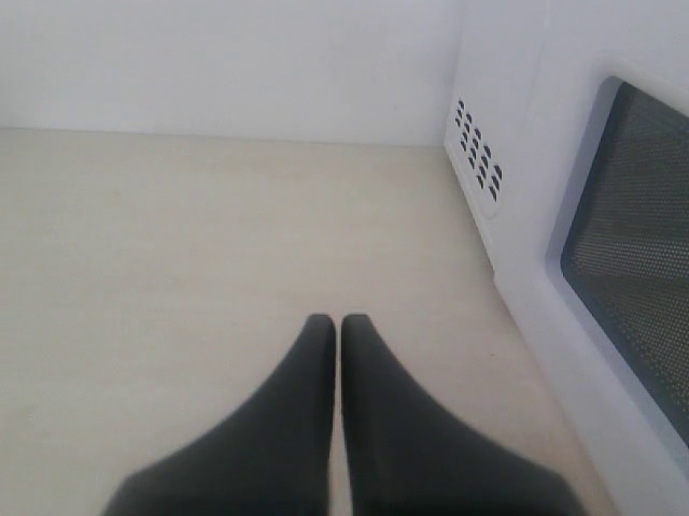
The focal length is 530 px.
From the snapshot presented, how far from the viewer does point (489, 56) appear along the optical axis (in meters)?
0.48

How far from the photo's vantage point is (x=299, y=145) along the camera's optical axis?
66.8 centimetres

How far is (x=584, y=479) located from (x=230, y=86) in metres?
0.52

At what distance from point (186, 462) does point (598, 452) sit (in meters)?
0.29

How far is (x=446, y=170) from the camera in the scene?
62.6 cm

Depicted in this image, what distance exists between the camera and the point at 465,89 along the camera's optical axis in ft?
1.83

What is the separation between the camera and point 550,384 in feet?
1.14

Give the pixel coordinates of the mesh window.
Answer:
[634, 258]

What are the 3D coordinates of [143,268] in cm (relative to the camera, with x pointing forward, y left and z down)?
(44.6, 16.6, 2.9)

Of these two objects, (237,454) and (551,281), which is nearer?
(237,454)

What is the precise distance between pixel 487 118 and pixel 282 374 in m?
0.44

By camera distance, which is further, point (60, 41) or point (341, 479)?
point (60, 41)

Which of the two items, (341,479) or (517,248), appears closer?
(341,479)

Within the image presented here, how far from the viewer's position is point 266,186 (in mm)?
575

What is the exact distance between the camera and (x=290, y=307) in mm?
411

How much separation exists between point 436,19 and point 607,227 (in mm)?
368

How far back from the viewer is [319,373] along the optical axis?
0.282ft

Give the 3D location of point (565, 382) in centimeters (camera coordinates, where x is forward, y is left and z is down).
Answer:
(32.2, -13.4, 8.9)
